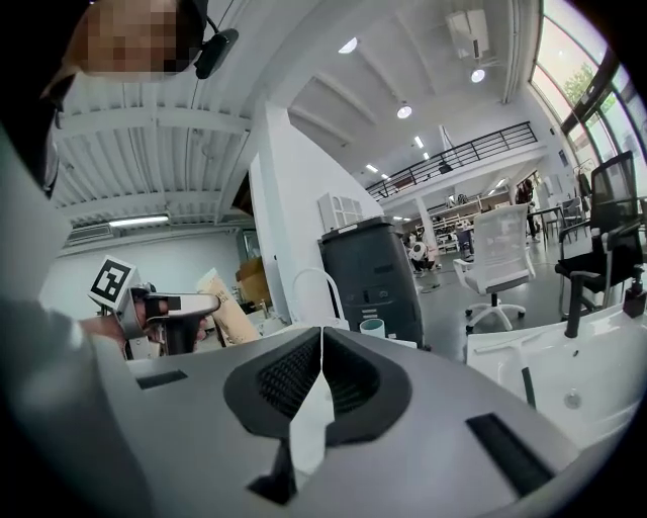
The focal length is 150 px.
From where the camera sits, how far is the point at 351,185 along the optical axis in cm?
318.5

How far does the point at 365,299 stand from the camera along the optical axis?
3.145 ft

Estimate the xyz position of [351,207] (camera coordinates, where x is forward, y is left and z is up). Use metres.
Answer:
(2.652, -0.501, 0.827)

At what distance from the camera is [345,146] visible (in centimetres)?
570.9

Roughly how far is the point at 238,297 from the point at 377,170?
6.546 metres

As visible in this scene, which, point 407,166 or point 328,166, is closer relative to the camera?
point 328,166

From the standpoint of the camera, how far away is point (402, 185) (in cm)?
518.7

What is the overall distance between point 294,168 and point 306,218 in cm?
39.9

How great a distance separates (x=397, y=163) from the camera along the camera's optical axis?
16.755ft

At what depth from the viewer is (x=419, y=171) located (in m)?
4.730

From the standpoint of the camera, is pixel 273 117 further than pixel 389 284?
Yes

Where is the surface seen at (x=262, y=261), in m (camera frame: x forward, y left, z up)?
(1.827, 0.760, -0.094)

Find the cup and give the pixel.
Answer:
[372,327]

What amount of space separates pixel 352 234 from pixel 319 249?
0.826 ft

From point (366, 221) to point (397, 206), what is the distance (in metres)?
5.356

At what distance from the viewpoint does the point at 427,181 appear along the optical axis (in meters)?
4.331

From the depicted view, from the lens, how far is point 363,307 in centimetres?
96.9
